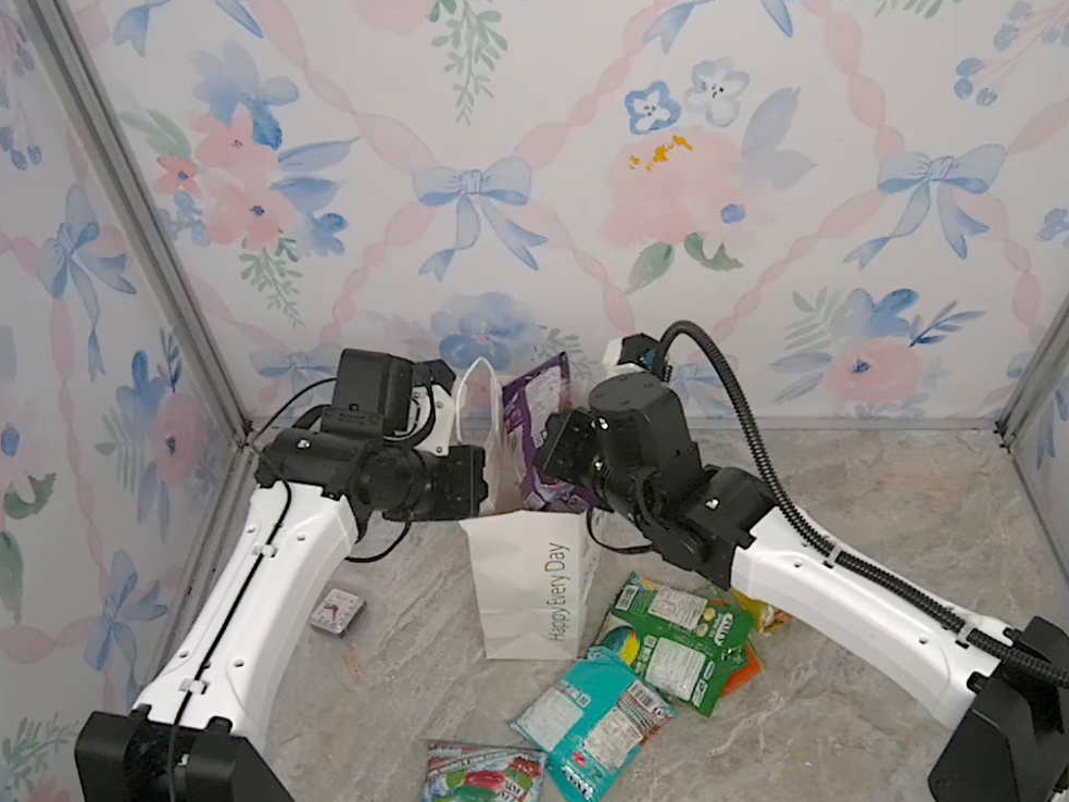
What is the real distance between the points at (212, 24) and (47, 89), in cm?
18.7
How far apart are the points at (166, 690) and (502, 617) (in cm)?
47.3
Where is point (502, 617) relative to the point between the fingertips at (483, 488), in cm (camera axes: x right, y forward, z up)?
1.2, 7.2, -14.2
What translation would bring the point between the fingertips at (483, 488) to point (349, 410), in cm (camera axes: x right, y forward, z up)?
-8.1, -20.3, 5.6
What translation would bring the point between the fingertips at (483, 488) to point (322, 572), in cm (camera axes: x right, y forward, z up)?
-7.5, -28.7, -6.3
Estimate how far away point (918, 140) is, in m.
0.943
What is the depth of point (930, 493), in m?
1.156
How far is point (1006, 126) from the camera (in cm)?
92.5
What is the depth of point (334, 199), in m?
0.994
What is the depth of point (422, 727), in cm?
92.9
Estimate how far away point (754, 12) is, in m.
0.840
